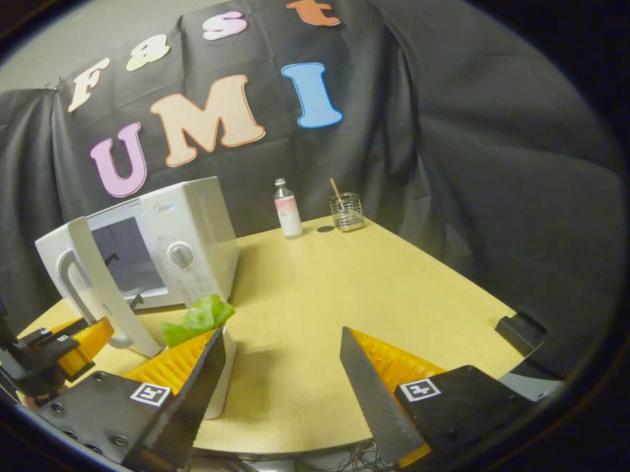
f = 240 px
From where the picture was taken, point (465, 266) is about 80 centimeters away.
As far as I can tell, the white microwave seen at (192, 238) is 32 centimeters from the camera.
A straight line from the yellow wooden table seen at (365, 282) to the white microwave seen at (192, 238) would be 29 centimeters long.
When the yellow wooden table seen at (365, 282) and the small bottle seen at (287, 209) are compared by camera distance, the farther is the small bottle.
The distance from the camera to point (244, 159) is 71 centimeters.
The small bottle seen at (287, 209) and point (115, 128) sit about 79 centimeters from each other.
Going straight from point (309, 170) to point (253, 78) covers 44 centimeters.
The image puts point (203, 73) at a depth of 57 centimeters.
